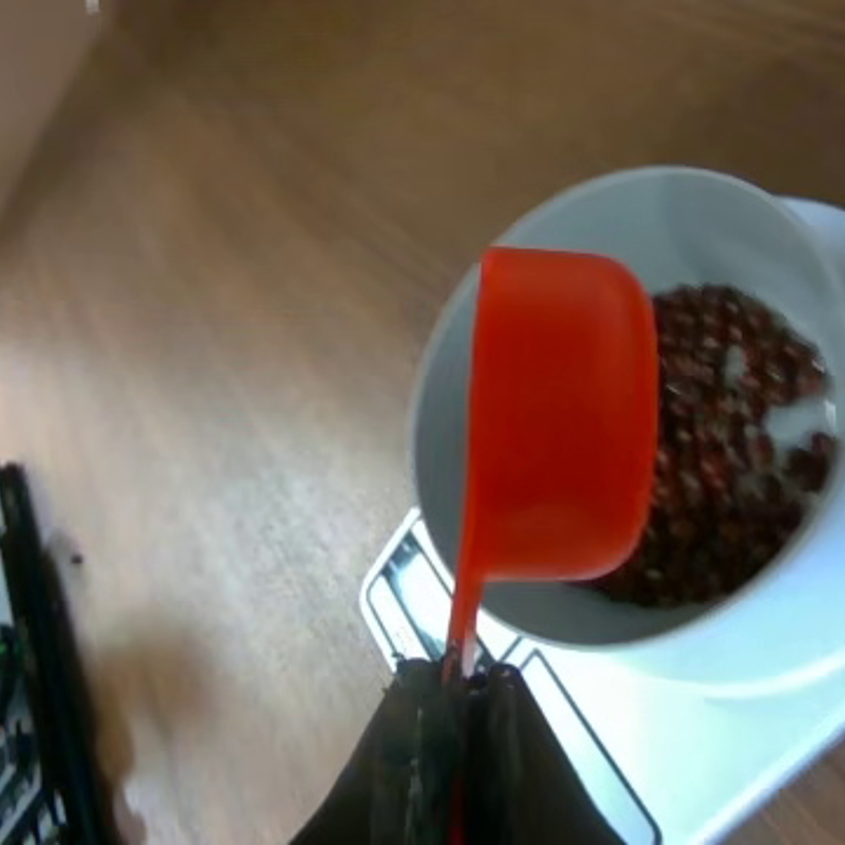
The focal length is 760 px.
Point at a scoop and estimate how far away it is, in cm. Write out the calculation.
Pixel: (564, 327)
Edges: (467, 460), (652, 475)
Size in the image = sqrt((652 - 467)^2 + (475 - 460)^2) = 186 px
True size: about 2.6 cm
Distance = focal length * true size / size in the image = 760 * 2.6 / 186 = 10.6 cm
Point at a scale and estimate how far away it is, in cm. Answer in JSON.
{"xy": [684, 749], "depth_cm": 21.2}
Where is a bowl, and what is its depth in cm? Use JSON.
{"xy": [679, 221], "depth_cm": 20.1}
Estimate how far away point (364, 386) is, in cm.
37.5
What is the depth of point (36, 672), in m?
0.470
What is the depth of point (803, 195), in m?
0.258
